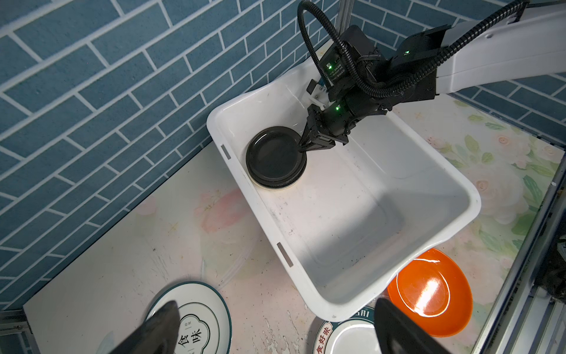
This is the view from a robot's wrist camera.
Question: What's the as-the-crow-flies distance from the white plastic bin at (336, 306) to the black plate at (273, 157)?
Answer: 13 inches.

Question: Which of these two is further from the camera: the black plate at (273, 157), the black-rimmed white plate at (196, 322)?
Answer: The black plate.

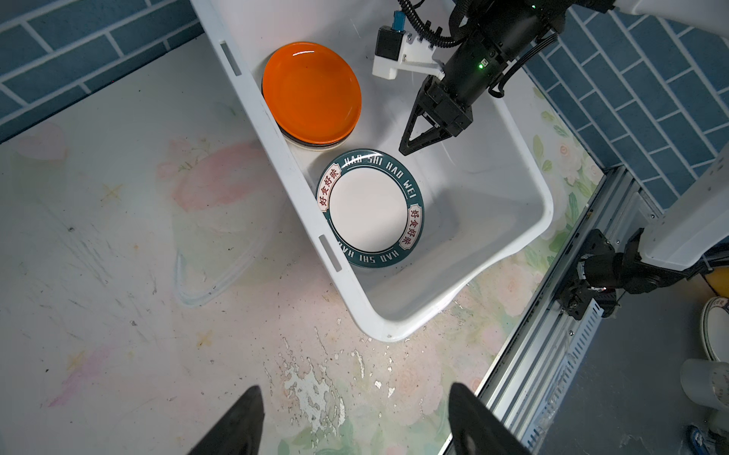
Question: What's the as-the-crow-flies distance from the smooth white plastic bin at (546, 212) to the spot at (595, 436)?
Answer: 18 inches.

Question: Which of these two is further from the camera: the orange plate at (311, 90), the smooth white plastic bin at (546, 212)?
Answer: The orange plate.

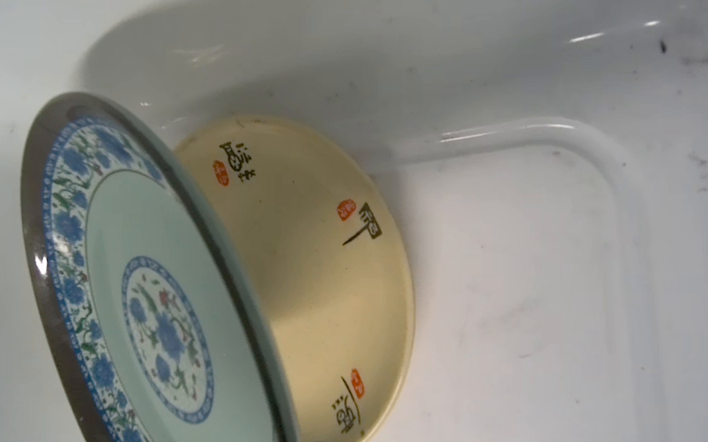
Question: What's the as-the-crow-flies distance from the spot at (389, 145) to the spot at (39, 164)?
Answer: 5 inches.

Question: Which of these two is further from the camera: the cream plate at (324, 289), the spot at (124, 262)?
Answer: The cream plate at (324, 289).

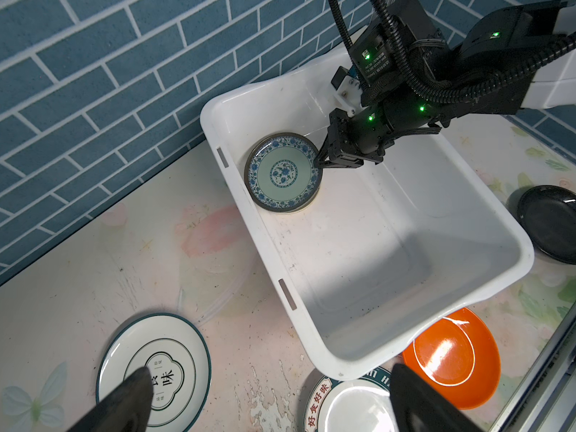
Question: What's the as-the-crow-flies distance from the spot at (158, 71) to the spot at (153, 119)?
Answer: 3 inches.

Question: Which of these two is further from the camera: the spot at (218, 64), the spot at (274, 412)?
Answer: The spot at (218, 64).

